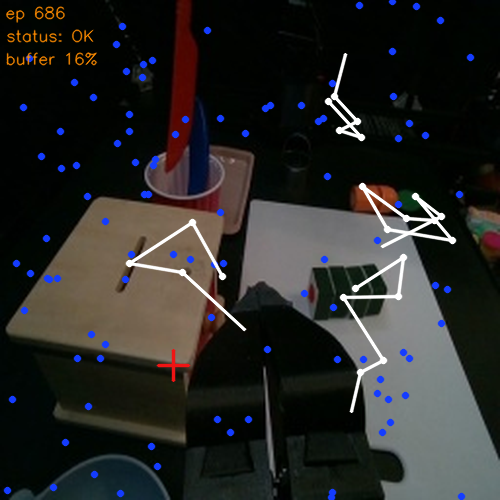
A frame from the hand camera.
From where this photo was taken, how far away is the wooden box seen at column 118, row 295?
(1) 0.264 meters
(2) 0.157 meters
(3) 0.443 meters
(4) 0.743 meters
1

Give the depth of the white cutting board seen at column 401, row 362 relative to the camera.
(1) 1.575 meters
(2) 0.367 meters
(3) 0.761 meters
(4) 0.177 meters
2

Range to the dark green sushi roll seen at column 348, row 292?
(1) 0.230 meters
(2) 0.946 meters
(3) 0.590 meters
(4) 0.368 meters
4

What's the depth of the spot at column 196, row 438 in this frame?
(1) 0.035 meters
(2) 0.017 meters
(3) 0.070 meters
3

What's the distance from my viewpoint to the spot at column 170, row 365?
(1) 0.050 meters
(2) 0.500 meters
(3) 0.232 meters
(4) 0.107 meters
3

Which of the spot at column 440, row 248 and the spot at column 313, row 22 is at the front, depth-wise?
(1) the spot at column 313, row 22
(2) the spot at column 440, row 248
2

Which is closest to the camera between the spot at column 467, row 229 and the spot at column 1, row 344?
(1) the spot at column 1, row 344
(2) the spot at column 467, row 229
1

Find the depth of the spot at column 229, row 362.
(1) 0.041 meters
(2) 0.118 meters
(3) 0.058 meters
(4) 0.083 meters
4

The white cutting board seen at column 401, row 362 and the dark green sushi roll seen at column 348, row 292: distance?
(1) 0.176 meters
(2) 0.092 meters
2

